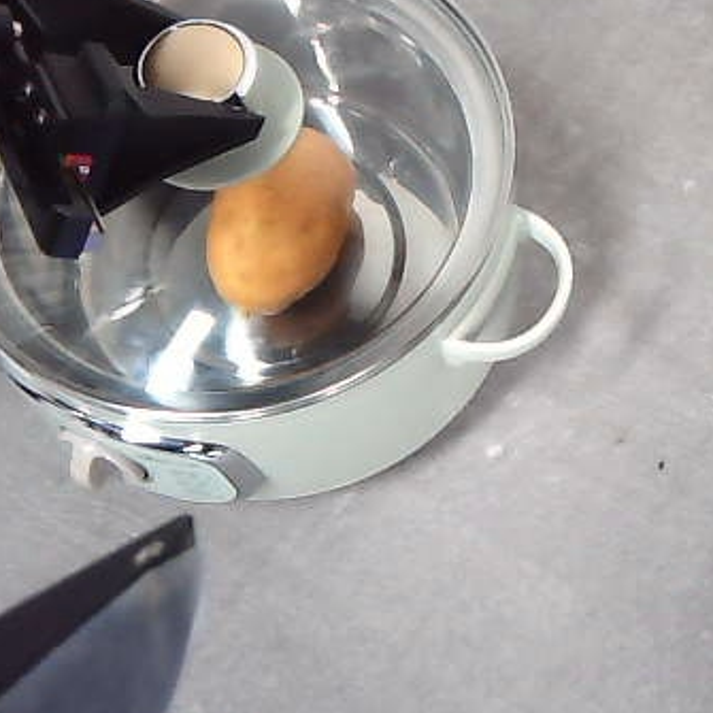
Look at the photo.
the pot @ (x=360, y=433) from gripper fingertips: 28.0 centimeters.
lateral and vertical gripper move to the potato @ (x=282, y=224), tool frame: Left by 8.8 centimeters / down by 2.8 centimeters.
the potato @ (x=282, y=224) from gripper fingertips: 31.6 centimeters.
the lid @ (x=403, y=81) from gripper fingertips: 35.1 centimeters.
